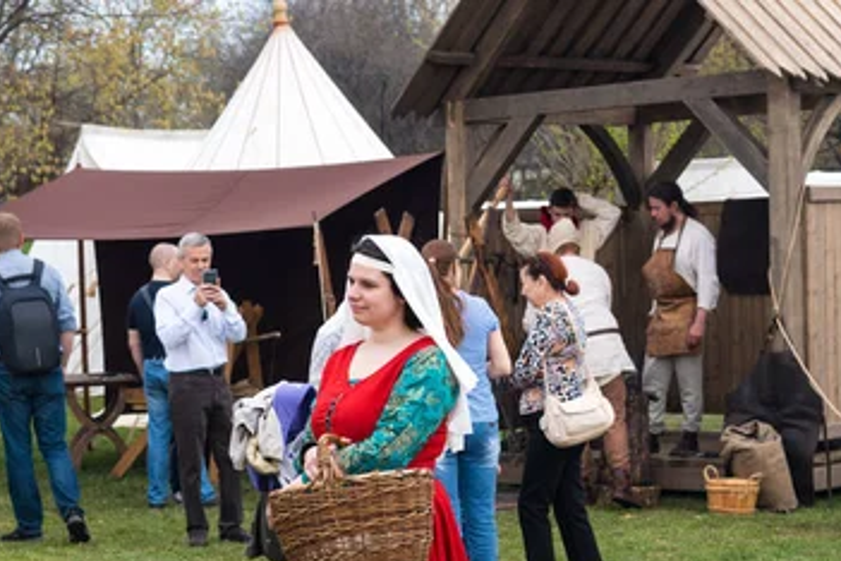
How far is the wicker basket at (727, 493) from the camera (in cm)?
1146.1
